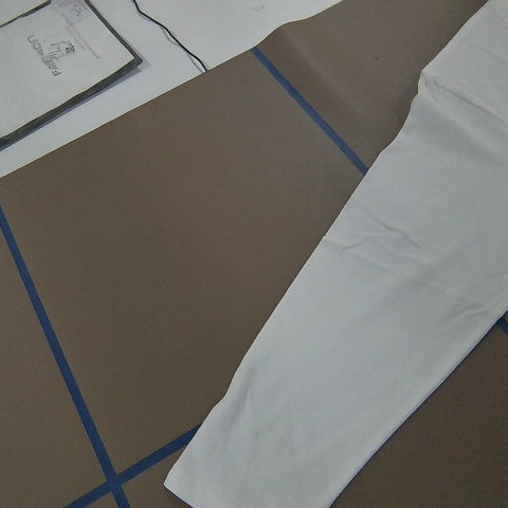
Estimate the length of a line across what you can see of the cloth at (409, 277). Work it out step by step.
Real size ≈ 18.4 cm
Edge pixels: (331, 228), (489, 328)
Apparent size = √((489 - 331)² + (328 - 228)²) = 187 px
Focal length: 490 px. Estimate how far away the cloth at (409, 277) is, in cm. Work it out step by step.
Depth = focal length · real size / apparent size = 490 · 18.4 / 187 = 48.2 cm
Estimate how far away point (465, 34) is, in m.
0.644
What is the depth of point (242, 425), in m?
0.471
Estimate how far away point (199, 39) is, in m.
0.844
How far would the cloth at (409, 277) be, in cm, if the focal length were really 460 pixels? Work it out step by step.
Depth = focal length · real size / apparent size = 460 · 18.4 / 187 = 45.3 cm
